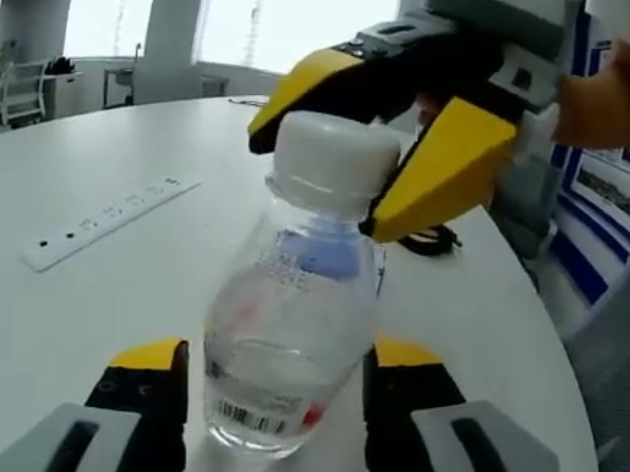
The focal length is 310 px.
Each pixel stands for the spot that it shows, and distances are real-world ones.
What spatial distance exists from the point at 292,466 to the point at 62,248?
278 mm

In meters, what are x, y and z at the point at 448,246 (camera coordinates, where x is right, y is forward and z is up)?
(0.200, 0.423, -0.018)

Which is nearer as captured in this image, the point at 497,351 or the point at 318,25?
the point at 497,351

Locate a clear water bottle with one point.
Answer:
[289, 326]

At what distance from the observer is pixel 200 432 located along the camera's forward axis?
0.142 meters

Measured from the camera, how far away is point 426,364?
0.091 metres

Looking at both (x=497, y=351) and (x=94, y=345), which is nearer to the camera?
(x=94, y=345)

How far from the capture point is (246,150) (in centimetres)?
63.7

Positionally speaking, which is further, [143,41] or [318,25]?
[143,41]

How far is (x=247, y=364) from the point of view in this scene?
82 millimetres

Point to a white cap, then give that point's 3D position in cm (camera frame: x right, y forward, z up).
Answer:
(337,153), at (0.5, 6.4, 1.8)

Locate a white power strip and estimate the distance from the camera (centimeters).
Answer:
[109, 218], 29.2 centimeters

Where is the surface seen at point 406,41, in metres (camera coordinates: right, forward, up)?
(0.042, 0.107, 0.081)

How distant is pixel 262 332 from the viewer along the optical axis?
0.255 ft

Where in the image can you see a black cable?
[429,243]

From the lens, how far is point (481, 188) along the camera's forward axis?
83 millimetres

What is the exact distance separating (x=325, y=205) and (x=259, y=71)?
2.624 metres

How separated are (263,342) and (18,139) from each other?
775 millimetres

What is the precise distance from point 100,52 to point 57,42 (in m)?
1.130

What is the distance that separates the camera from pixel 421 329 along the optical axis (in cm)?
27.3

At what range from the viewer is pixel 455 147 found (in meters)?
0.074
